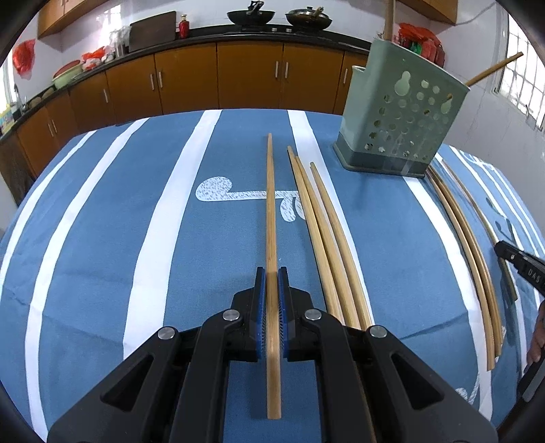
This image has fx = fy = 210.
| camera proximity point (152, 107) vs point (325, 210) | point (325, 210) |
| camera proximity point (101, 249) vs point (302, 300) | point (302, 300) |
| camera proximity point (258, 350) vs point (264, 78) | point (258, 350) |
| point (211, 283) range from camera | 12.4 centimetres |
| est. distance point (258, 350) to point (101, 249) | 15.2 centimetres |
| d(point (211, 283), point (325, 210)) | 10.6 centimetres |
